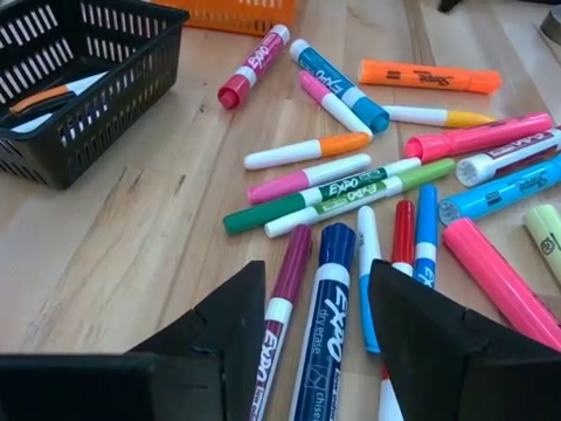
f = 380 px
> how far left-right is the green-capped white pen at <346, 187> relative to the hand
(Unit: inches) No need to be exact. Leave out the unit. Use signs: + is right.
+1
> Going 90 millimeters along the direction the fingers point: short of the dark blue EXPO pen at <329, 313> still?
no
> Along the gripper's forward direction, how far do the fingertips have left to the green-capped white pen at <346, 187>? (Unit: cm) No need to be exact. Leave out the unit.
12
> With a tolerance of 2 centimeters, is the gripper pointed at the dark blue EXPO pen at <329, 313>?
no
